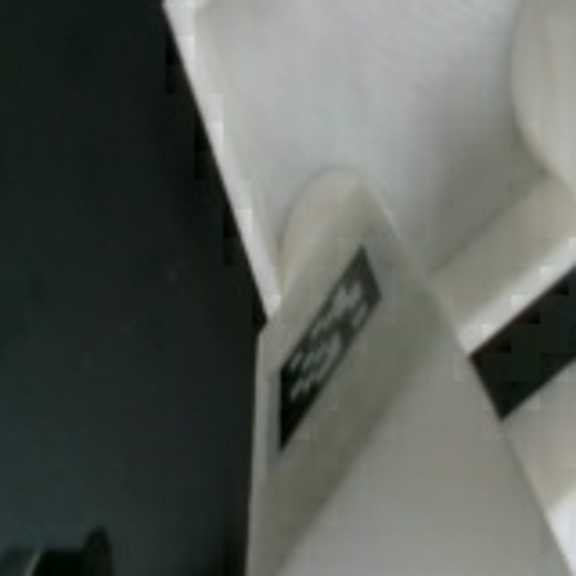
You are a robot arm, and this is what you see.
**Question:** Depth of the spot at pixel <426, 556> from the viewer?
a: 68 mm
b: 146 mm
c: 664 mm
d: 311 mm
**Answer:** a

**Question:** Determine the additional camera distance of the spot at pixel <81, 45> over the spot at pixel <513, 556>.
a: 35 mm
b: 77 mm
c: 16 mm
d: 166 mm
**Answer:** b

**Question:** Estimate the distance from the camera to the spot at pixel <34, 203>.
a: 152 mm
b: 255 mm
c: 428 mm
**Answer:** a

**Question:** How far from the spot at pixel <513, 556> is the spot at pixel <437, 264>?
a: 43 mm
b: 90 mm
**Answer:** b

**Question:** How far away from the viewer does the spot at pixel <430, 37> sit?
a: 99 mm
b: 144 mm
**Answer:** b

**Question:** What's the z-distance of the spot at pixel <325, 12> from the camera?
a: 271 mm
b: 143 mm
c: 75 mm
**Answer:** b

**Question:** Camera-to-spot at pixel <437, 264> range?
a: 154 mm
b: 254 mm
c: 57 mm
d: 94 mm
**Answer:** a

